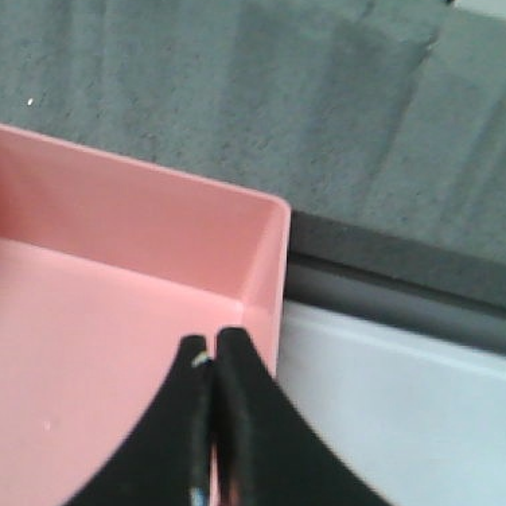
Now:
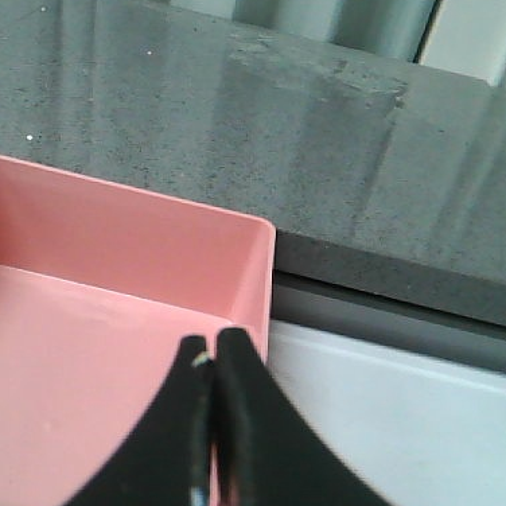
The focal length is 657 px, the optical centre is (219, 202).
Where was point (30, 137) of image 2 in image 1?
[31, 101]
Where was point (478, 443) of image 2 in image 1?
[494, 437]
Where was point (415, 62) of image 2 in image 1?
[449, 2]
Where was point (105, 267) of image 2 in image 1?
[111, 243]
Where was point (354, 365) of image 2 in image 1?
[369, 349]
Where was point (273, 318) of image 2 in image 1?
[288, 299]
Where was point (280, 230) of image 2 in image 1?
[296, 210]
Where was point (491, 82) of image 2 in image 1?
out of view
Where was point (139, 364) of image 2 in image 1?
[144, 349]
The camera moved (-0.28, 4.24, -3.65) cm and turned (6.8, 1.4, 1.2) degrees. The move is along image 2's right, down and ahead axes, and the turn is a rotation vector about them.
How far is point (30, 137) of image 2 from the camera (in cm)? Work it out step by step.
Same point in image 1: (31, 101)
Lens distortion: small
Corrected for the turn = (31, 101) rotated by (-6.8, -1.4, -1.2) degrees = (14, 183)
Parallax in y = 183 - 137 = 46 px
Pixels from centre = 183 - 202 = -19 px
Depth = (focal length * move down - pixels from centre * move ahead) / parallax = (657 * 4.24 - (-19) * (-3.65)) / 46 = (2785.68 - 69.35) / 46 = 2716.33 / 46 = 59.1 cm
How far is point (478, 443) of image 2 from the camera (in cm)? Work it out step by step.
Same point in image 1: (494, 437)
Lens distortion: small
Corrected for the turn = (494, 437) rotated by (-6.8, -1.4, -1.2) degrees = (495, 520)
Parallax in y = 520 - 443 = 77 px
Pixels from centre = 520 - 202 = 318 px
Depth = (focal length * move down - pixels from centre * move ahead) / parallax = (657 * 4.24 - 318 * (-3.65)) / 77 = (2785.68 - (-1160.7)) / 77 = 3946.38 / 77 = 51.3 cm
